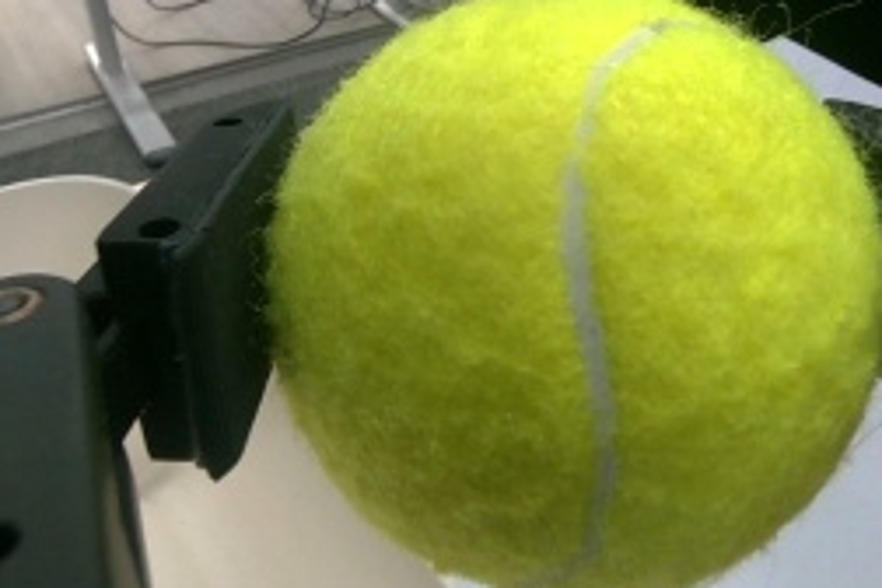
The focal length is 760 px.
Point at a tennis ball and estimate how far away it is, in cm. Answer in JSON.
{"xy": [575, 239], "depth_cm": 6.8}
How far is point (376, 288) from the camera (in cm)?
7.5
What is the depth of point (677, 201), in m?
0.07
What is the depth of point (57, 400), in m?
0.06
